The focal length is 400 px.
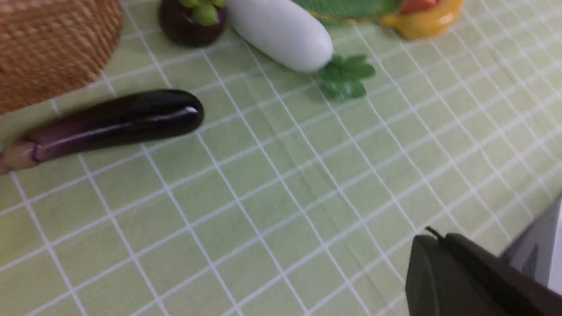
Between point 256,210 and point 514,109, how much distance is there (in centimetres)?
40.1

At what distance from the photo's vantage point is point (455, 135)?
1.620 ft

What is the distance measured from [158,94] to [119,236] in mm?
119

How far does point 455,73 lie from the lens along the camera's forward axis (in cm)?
53.4

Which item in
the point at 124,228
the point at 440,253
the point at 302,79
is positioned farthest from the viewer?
the point at 302,79

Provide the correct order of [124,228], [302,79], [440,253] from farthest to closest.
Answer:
[302,79] → [124,228] → [440,253]

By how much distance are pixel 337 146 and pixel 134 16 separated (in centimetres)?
24.9

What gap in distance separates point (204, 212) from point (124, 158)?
8.4cm

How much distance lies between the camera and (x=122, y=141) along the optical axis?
320 millimetres

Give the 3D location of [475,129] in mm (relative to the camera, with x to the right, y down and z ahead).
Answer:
(243, -42, 507)

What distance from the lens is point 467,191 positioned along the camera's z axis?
1.523ft

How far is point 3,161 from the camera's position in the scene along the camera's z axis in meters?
0.295

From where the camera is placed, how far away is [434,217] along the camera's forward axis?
0.433 meters

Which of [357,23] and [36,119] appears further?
[357,23]

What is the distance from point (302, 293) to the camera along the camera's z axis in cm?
35.2

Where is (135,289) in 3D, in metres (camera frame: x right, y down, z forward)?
(-0.116, 0.099, 0.311)

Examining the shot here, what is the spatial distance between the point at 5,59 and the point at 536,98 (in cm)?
62.3

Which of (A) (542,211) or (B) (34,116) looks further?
(A) (542,211)

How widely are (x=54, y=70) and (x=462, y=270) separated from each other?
318 millimetres

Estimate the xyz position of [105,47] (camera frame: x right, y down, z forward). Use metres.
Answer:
(-0.150, -0.097, 0.334)

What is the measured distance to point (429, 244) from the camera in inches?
4.23

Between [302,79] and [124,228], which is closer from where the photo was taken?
[124,228]

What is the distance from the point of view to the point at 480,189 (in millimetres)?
466
